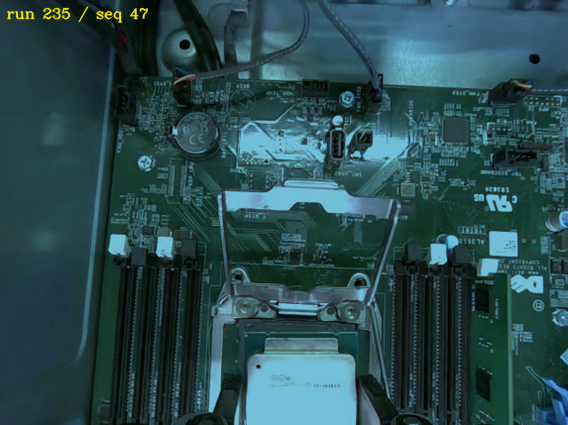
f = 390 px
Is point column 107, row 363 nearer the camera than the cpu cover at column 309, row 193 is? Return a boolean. false
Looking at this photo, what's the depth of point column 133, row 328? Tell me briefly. About 17.5 cm from the camera.
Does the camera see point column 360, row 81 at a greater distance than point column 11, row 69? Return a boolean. true
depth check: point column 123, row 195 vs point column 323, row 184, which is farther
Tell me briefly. Point column 123, row 195, by depth.
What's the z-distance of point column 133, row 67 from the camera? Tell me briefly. Depth: 18.1 cm.
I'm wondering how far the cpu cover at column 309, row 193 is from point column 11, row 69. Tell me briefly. 10.1 cm
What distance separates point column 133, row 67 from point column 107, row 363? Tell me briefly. roughly 13.6 cm
